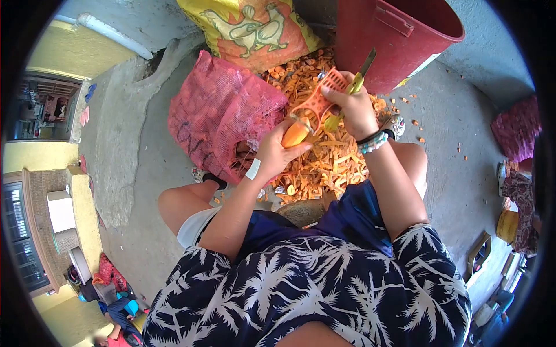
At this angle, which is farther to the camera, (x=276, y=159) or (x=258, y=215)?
(x=258, y=215)

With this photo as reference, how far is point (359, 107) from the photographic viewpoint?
0.229 metres

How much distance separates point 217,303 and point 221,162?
1.822 feet

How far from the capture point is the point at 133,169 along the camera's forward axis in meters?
1.006

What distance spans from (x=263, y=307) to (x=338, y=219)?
0.886ft

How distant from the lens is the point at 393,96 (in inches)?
26.11

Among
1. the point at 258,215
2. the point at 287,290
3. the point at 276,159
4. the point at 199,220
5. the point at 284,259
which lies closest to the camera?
the point at 287,290

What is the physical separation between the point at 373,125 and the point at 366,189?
0.497ft

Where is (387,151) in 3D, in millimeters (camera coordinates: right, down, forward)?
(179, -39, 241)

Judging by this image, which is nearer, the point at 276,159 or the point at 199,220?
the point at 276,159

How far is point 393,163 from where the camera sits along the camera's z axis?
0.792 feet

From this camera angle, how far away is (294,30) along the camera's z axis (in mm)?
555

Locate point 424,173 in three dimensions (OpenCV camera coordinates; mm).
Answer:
(329, -7, 292)

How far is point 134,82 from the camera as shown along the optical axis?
974 mm

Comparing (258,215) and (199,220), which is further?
(258,215)

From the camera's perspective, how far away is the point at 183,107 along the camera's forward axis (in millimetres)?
684

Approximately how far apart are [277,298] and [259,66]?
812mm

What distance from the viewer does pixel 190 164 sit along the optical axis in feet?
2.872

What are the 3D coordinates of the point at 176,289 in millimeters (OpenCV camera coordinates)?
(-112, 128, 148)

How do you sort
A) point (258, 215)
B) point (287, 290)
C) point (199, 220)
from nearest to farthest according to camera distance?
point (287, 290) < point (199, 220) < point (258, 215)

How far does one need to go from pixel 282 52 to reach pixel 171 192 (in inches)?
26.84

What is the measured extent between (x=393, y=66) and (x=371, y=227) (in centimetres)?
51.4

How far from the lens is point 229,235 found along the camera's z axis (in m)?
0.300
